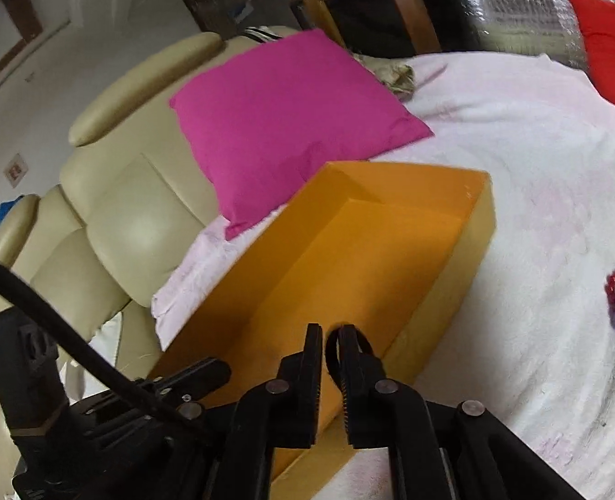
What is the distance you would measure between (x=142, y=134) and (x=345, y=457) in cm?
73.2

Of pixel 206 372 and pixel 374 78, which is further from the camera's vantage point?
pixel 374 78

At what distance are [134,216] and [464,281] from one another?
1.903ft

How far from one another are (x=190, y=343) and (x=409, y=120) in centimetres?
46.7

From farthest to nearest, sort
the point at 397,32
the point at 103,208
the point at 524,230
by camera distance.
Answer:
1. the point at 397,32
2. the point at 103,208
3. the point at 524,230

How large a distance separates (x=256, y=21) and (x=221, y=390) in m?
4.69

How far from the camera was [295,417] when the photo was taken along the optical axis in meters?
0.07

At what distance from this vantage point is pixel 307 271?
31.1 centimetres

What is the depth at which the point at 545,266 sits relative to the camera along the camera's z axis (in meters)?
0.17

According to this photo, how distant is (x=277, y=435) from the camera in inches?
2.57

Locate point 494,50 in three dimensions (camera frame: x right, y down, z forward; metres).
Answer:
(0.599, -0.676, 0.596)

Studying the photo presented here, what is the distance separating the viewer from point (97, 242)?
51.4cm

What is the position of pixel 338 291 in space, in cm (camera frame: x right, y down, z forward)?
(3.0, 4.0, 26.5)

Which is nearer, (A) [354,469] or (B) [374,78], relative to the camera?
(A) [354,469]

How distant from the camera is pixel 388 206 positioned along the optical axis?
1.022ft

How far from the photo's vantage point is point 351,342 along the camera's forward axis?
0.344 feet

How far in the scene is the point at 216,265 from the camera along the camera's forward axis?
438 mm

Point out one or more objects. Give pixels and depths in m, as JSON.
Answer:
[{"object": "white bedspread", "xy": [527, 192], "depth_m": 0.229}, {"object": "pink cushion", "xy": [285, 119], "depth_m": 0.413}, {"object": "orange box", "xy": [367, 256], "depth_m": 0.276}]
